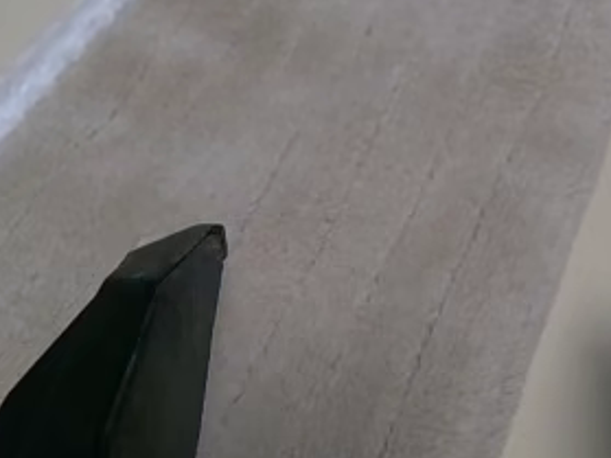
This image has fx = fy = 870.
Operator: Would you say the surface at (550, 60) sits under 50 cm away from the camera? True or false?
Robot: true
Operator: Calculate the distance from the surface at (312, 424) to the surface at (550, 60). Answer in a sentence.
Robot: The surface at (312, 424) and the surface at (550, 60) are 9.9 cm apart.
Operator: The surface at (112, 23) or the surface at (226, 419), farther from camera? Answer in a sentence.
Robot: When the surface at (112, 23) and the surface at (226, 419) are compared by camera distance, the farther is the surface at (112, 23).
Operator: Work out how far the surface at (491, 294) is from the surface at (474, 49). Answer in a sentence.
Robot: The vector from the surface at (491, 294) to the surface at (474, 49) has a length of 6.2 cm.
Operator: How far off is the surface at (97, 169) from whoever took this picture? Answer in a sentence.
Robot: The distance between the lens and the surface at (97, 169) is 18.4 cm.
Operator: Report the depth value at the surface at (312, 424). Answer in a sentence.
Robot: From the viewpoint of this photo, the surface at (312, 424) is 15.3 cm away.
Operator: the depth at the surface at (474, 49)? Answer in a sentence.
Robot: The range from the camera to the surface at (474, 49) is 19.5 cm.
